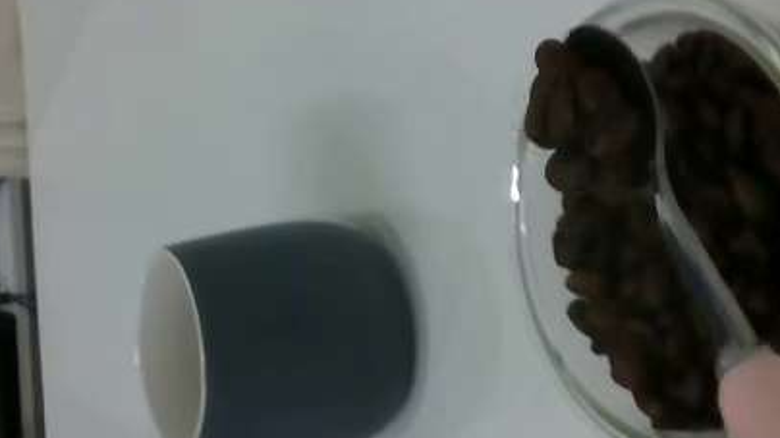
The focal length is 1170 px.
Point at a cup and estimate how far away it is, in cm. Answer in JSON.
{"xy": [278, 342], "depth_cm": 42.1}
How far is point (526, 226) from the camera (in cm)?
27.7
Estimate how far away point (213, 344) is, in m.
0.41
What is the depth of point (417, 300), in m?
0.46
